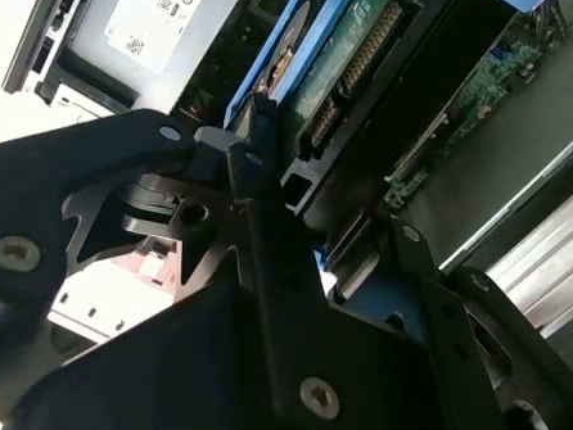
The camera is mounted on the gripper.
Input: In this picture, how far from the camera is pixel (290, 30)? A rough figure will do.
Output: Roughly 18 cm.
Input: In this picture, how far from the camera is pixel (147, 69)? A rough figure will do.
Output: Roughly 33 cm.
Input: In this picture, how far from the camera is pixel (320, 171)? A rough figure will do.
Output: Roughly 13 cm.
Input: In this picture, how far from the camera is pixel (312, 428)? A rough figure will do.
Output: Roughly 6 cm.
Input: In this picture, how far from the camera is pixel (188, 339)? A rough figure will do.
Output: Roughly 7 cm.
